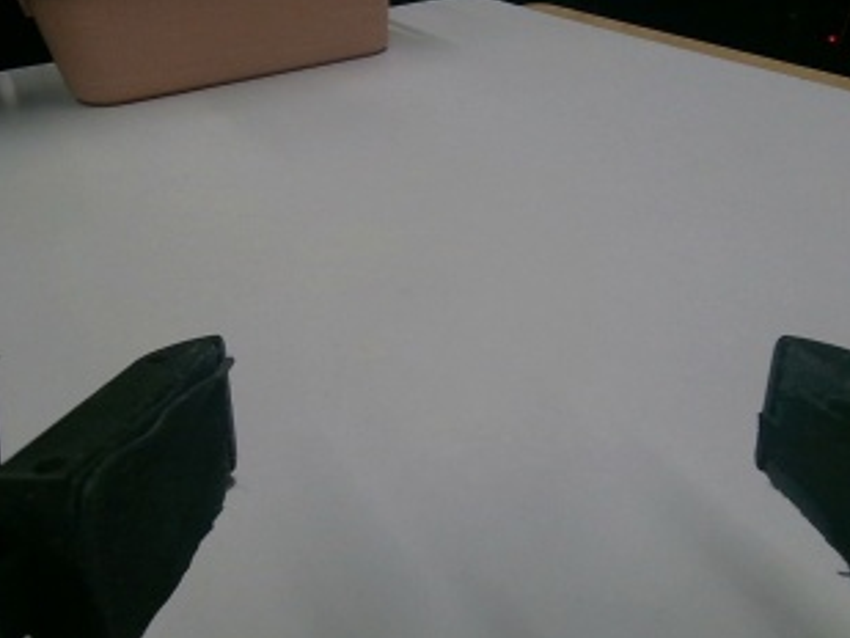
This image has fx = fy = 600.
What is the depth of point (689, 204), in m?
0.282
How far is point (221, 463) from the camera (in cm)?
8.2
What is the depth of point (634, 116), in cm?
37.3
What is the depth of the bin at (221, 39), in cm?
42.2
